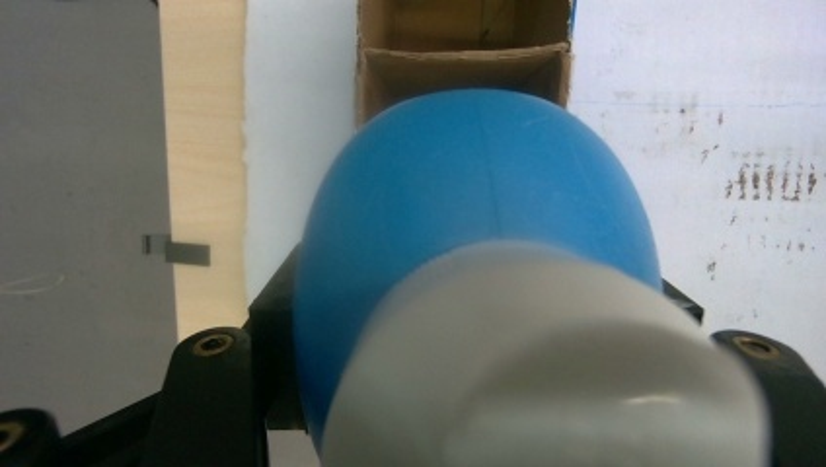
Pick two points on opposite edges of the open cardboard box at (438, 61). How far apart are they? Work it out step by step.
Physical size: about 9.6 cm
Edges: (359, 61), (567, 61)
Size in pixels = 567 - 359 = 208 px
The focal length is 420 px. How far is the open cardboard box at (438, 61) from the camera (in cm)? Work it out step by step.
Distance from the camera = focal length * physical size / size in pixels = 420 * 9.6 / 208 = 19.4 cm
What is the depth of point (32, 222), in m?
1.076
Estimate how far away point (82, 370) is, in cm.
114.1
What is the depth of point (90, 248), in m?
1.078
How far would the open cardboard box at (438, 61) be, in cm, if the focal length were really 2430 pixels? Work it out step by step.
Distance from the camera = focal length * physical size / size in pixels = 2430 * 9.6 / 208 = 112.2 cm
